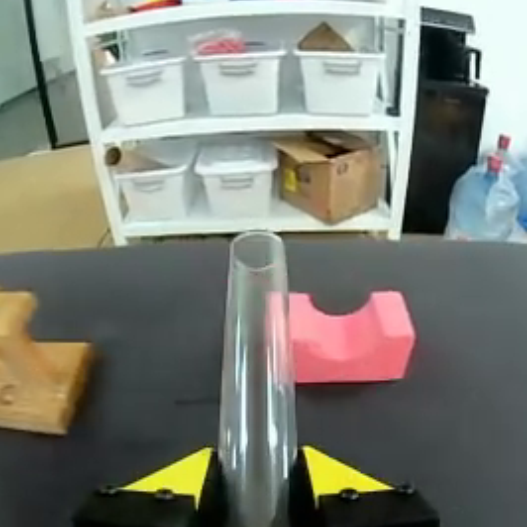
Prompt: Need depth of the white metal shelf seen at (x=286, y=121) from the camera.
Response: 134.3cm

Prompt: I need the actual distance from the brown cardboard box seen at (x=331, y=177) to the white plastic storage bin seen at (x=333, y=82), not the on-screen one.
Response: 34.4cm

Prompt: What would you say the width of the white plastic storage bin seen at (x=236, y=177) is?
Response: 26.2cm

